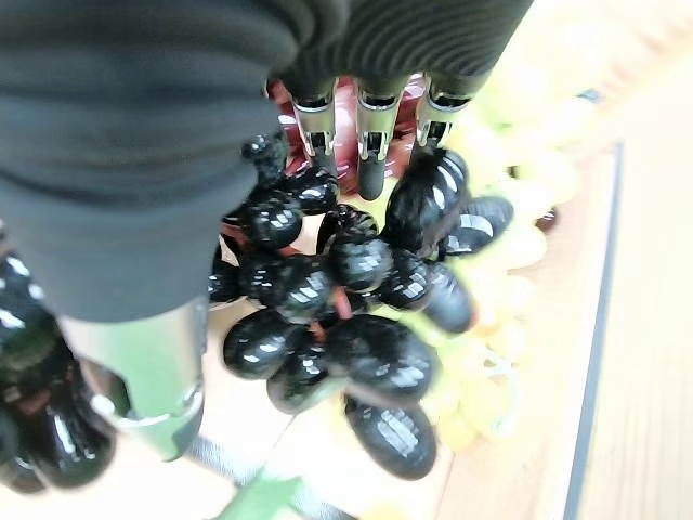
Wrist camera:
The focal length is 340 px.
Can you tell if the point at (87,98) is closer to the camera than the point at (168,380)?
a: No
b: Yes
b
Depth-wise, which is further back, the point at (409,399) or the point at (161,238)?
a: the point at (409,399)
b: the point at (161,238)
a
What depth does the camera see the point at (103,29) at?
a: 14 mm
b: 49 mm
c: 26 mm
d: 92 mm
c
